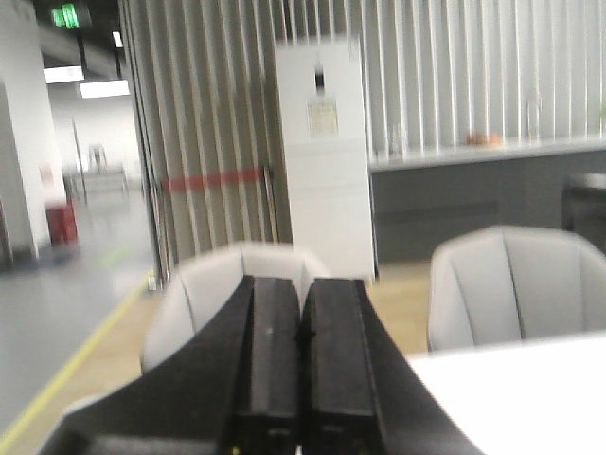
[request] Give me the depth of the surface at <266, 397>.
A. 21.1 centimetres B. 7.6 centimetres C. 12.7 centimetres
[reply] B
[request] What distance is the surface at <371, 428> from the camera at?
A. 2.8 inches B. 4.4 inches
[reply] A
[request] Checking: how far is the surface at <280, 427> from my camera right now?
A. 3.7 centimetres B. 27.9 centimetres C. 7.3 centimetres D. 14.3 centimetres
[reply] C
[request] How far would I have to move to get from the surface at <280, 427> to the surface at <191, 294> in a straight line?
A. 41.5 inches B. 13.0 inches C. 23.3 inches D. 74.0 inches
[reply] A
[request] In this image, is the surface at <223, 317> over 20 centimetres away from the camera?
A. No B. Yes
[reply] A
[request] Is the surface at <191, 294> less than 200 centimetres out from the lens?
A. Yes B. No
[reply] A
